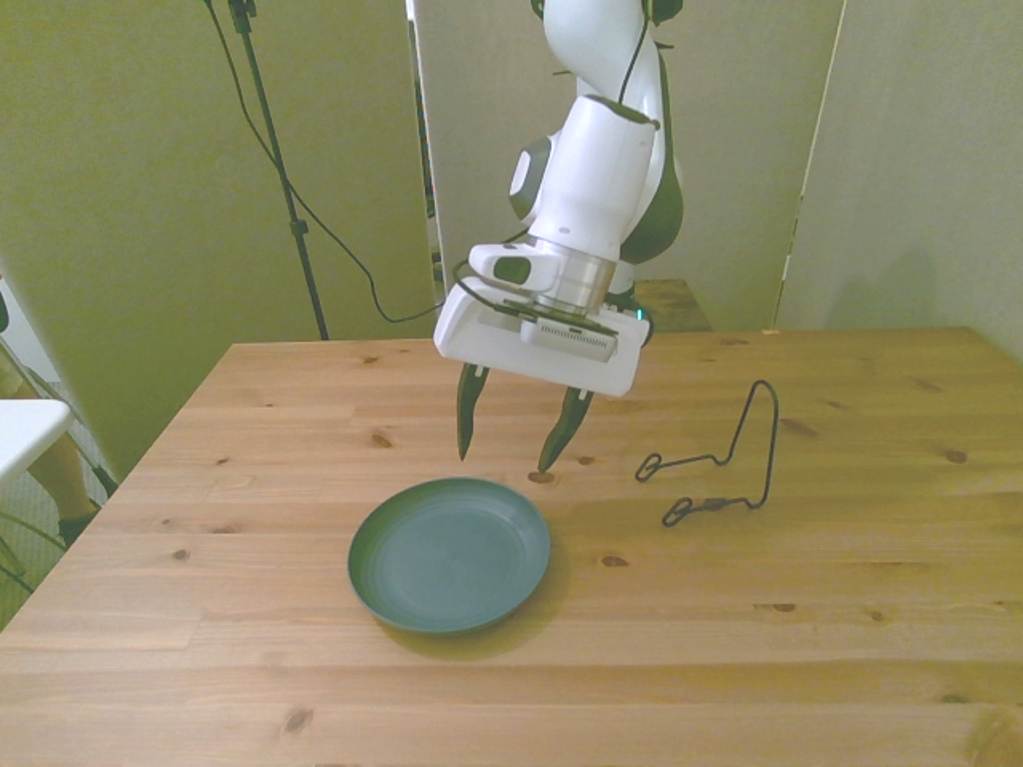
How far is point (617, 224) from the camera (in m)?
0.546
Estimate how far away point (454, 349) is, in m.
0.564
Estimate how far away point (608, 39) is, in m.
0.671
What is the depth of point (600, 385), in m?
0.614
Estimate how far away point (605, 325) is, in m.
0.593
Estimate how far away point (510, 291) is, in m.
0.549
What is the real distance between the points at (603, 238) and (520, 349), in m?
0.123
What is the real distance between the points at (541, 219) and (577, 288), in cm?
7.0
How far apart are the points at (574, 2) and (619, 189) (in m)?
0.277
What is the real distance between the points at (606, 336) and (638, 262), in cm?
11.3
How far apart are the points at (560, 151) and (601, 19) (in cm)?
22.8
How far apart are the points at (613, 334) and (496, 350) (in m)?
0.115
